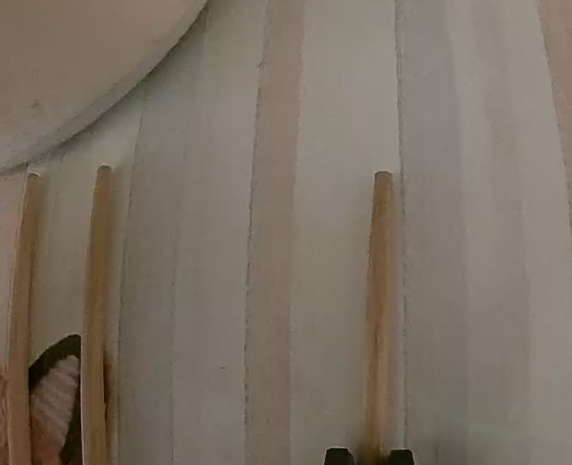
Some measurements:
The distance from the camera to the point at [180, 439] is 6.7 inches.
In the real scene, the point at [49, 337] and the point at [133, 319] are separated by 1.6 inches, point to point.
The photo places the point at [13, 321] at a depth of 7.8 inches.
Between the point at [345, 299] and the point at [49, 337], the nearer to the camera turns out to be the point at [345, 299].
